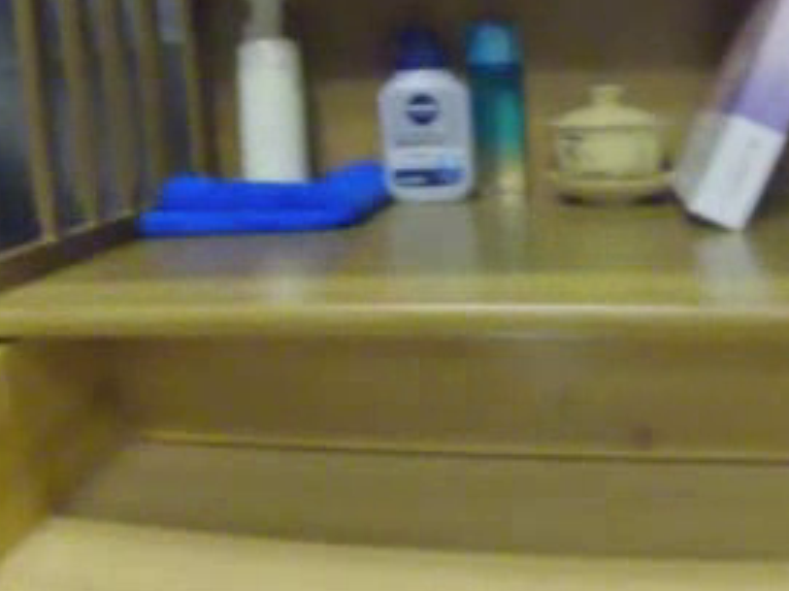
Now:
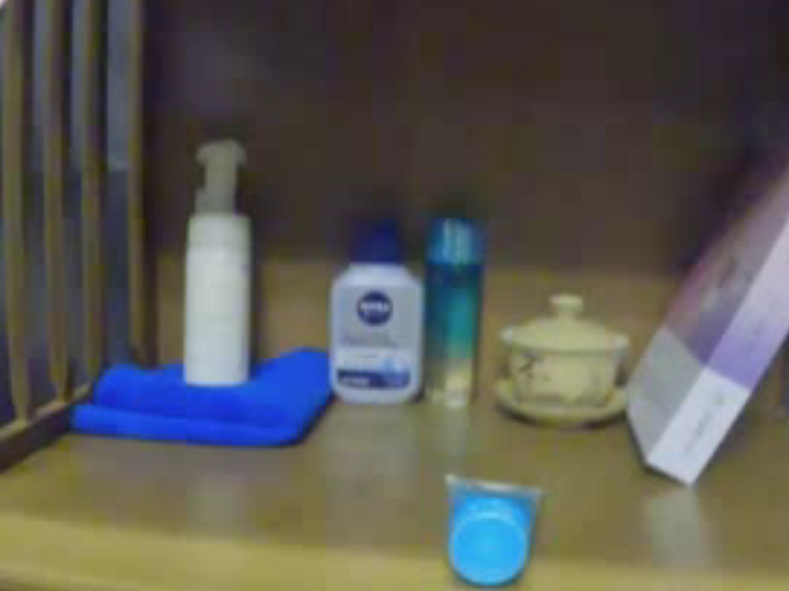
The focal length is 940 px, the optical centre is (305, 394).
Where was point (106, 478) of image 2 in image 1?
[175, 261]
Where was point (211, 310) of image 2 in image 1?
[266, 124]
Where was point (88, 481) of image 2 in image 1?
[158, 263]
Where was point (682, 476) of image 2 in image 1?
[728, 221]
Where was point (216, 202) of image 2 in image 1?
[264, 29]
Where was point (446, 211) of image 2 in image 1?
[481, 17]
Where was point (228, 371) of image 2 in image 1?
[287, 172]
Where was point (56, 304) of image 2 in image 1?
[122, 123]
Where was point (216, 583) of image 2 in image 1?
[281, 305]
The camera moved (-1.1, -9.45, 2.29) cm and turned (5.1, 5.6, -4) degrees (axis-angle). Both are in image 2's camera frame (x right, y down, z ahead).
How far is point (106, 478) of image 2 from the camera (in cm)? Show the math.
Match in image 1: (175, 261)
Lens distortion: too large to triangulate
Depth by eye ~ 48.2 cm
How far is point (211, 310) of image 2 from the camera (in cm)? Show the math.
Match in image 1: (266, 124)
Lens distortion: too large to triangulate
Depth by eye ~ 62.8 cm
